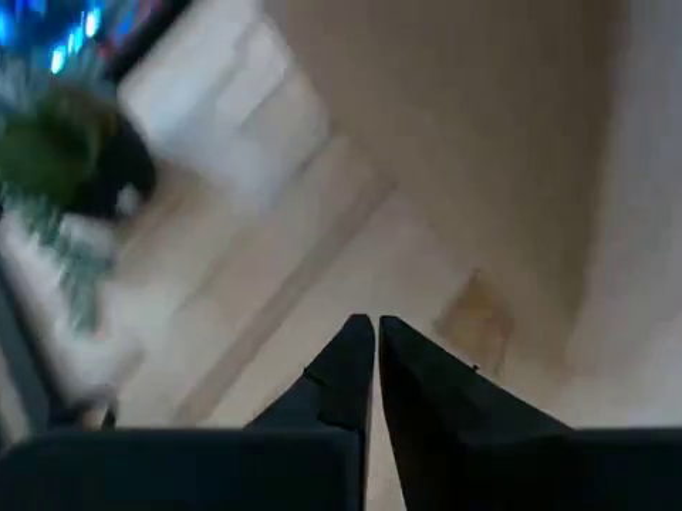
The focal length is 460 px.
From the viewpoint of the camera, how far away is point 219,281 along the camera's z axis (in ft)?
0.988

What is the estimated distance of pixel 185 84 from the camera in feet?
1.392

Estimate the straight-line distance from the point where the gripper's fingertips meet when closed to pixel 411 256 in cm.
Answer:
14.8

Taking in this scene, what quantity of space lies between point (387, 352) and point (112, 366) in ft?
0.927

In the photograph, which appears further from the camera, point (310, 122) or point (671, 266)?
point (310, 122)

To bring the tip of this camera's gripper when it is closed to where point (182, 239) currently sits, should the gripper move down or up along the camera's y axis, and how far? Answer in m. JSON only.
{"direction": "up", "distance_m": 0.032}

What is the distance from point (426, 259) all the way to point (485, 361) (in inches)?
2.45

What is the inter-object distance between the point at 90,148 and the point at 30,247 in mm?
157

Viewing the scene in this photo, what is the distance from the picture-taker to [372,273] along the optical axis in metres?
0.258

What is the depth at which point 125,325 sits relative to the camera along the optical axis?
32.1 centimetres

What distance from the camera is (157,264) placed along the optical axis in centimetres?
33.2

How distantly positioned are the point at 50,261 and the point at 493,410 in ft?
1.381

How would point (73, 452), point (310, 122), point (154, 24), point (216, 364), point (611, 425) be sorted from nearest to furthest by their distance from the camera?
point (73, 452) → point (611, 425) → point (216, 364) → point (310, 122) → point (154, 24)

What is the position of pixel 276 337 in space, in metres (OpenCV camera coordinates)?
(-0.038, 0.047, 0.265)

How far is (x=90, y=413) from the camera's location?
11.83 inches

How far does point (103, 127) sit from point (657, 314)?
34.2 cm

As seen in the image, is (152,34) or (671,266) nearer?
(671,266)

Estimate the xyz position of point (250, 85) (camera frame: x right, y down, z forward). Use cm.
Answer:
(-7.5, -14.0, 38.1)

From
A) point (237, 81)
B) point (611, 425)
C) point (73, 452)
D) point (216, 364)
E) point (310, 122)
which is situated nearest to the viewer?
point (73, 452)

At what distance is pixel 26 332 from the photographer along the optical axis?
35.8 centimetres

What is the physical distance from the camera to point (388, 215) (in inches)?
10.67

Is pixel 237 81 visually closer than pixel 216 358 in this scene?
No

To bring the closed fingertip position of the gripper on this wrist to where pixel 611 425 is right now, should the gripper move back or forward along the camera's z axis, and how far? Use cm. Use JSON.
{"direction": "forward", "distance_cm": 7.7}

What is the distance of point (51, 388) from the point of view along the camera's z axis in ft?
1.053

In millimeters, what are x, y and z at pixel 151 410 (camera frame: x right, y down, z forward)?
(-118, 97, 282)

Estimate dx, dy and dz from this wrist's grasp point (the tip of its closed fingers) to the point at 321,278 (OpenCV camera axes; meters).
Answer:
(-0.020, -0.006, 0.161)

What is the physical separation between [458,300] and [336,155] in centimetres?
13.2
